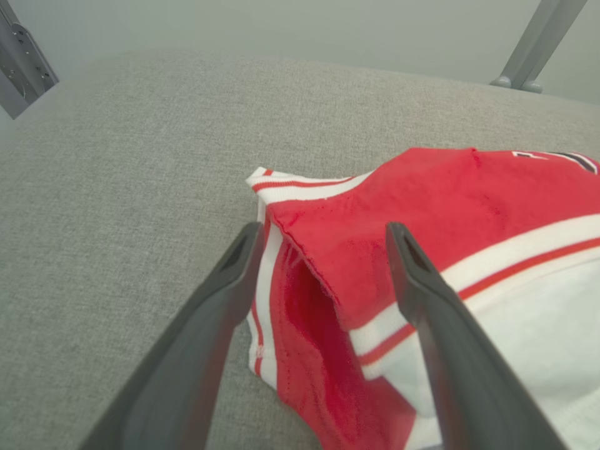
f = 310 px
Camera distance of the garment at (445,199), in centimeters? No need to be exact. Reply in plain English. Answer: The garment at (445,199) is at a depth of 13 centimeters.
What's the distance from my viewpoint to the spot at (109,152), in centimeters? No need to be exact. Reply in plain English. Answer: The estimated depth of the spot at (109,152) from the camera is 22 centimeters.
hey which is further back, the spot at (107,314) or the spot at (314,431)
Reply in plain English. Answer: Between the spot at (107,314) and the spot at (314,431), the more distant from the lens is the spot at (107,314).
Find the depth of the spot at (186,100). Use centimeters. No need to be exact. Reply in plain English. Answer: The spot at (186,100) appears at a camera distance of 26 centimeters.
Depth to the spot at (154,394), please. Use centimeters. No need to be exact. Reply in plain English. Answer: Measured from the camera, the spot at (154,394) is 6 centimeters away.
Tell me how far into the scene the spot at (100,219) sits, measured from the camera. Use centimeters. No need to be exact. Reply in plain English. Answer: From where the picture was taken, the spot at (100,219) is about 19 centimeters away.
